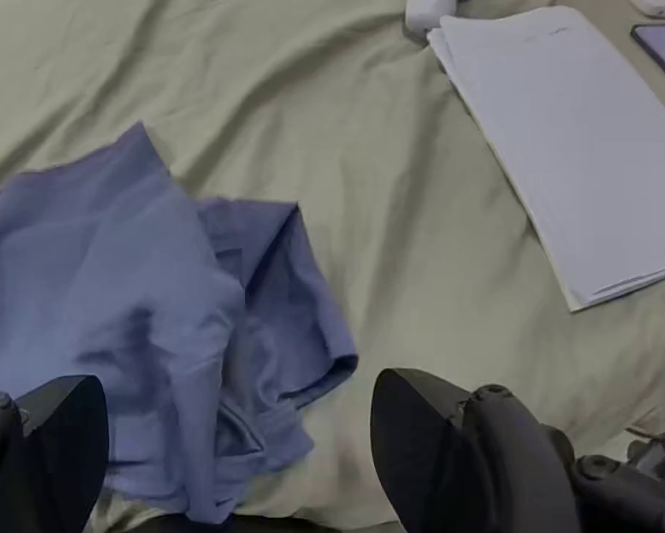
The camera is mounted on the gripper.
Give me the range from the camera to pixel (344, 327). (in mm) 169 mm.
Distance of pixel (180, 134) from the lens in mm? 231 mm.
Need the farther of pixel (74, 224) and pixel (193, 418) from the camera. Pixel (74, 224).
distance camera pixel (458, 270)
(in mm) 185 mm.
